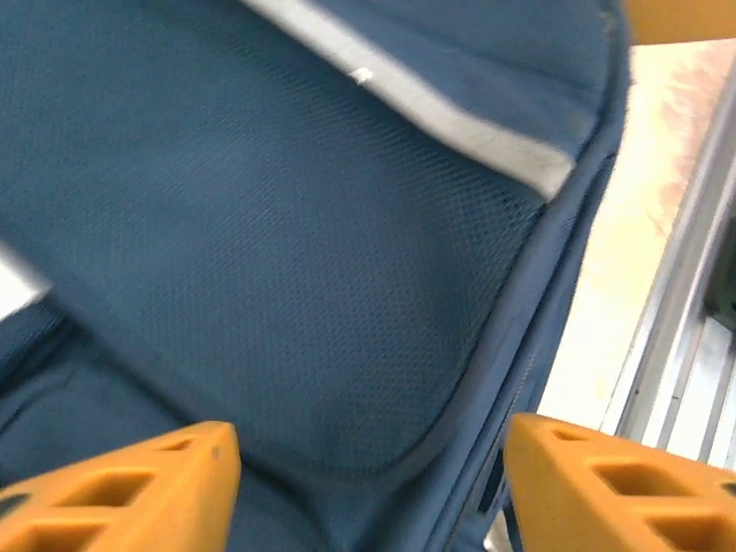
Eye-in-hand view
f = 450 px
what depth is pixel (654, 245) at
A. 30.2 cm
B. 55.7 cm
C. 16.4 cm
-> A.
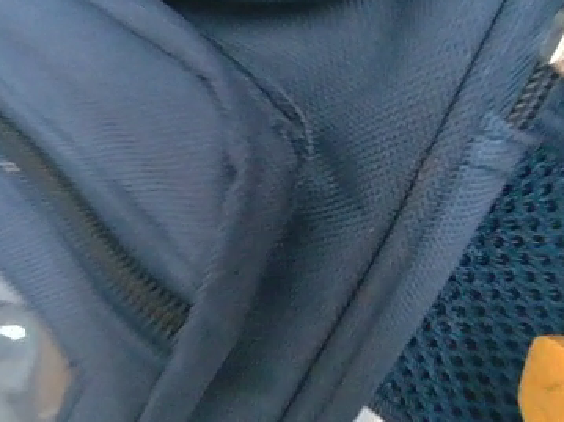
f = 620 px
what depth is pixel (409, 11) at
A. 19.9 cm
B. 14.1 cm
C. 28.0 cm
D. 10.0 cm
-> D.
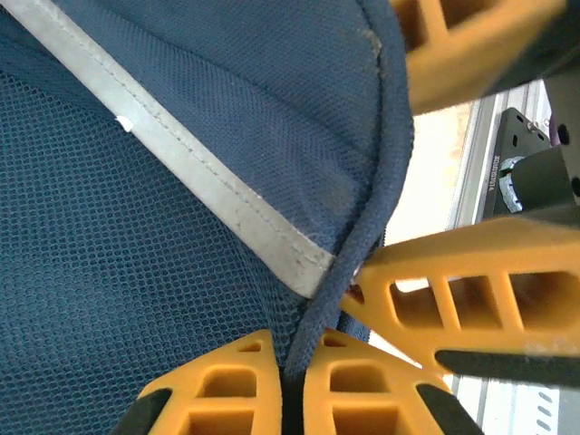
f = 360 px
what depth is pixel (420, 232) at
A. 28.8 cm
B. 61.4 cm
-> A.
